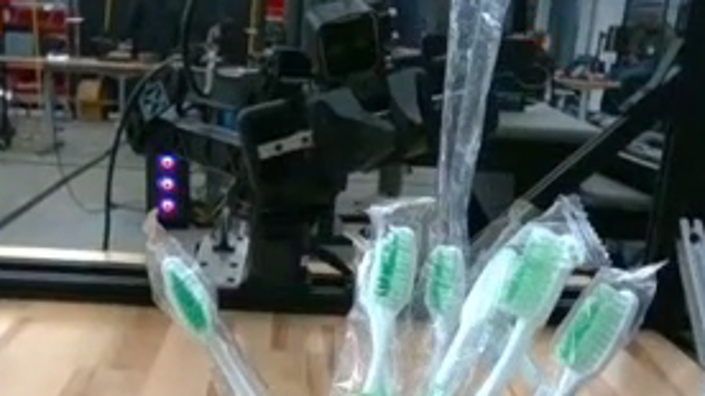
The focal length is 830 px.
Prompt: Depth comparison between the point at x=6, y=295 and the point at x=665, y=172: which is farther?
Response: Probably the point at x=665, y=172.

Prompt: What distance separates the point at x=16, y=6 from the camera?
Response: About 410.4 centimeters from the camera.

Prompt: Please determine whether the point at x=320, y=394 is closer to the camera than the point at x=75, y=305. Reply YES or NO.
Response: YES

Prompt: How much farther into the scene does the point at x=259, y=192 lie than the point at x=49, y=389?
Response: 15.2 centimeters, approximately.

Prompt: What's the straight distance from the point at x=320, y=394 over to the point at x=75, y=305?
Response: Roughly 20.0 centimeters.

